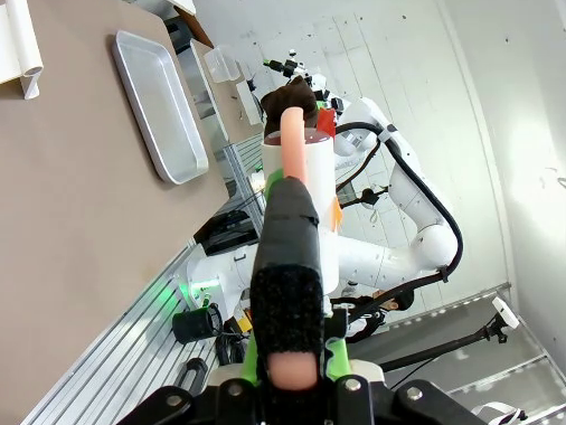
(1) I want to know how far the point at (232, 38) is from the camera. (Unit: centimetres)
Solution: approximately 362.9 centimetres
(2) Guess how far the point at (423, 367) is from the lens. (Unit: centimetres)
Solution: approximately 351.8 centimetres
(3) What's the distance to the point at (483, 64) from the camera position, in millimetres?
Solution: approximately 3018 millimetres
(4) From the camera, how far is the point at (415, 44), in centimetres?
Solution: approximately 347.0 centimetres
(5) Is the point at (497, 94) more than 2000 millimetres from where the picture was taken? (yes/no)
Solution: yes
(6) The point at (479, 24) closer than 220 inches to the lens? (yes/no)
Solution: yes
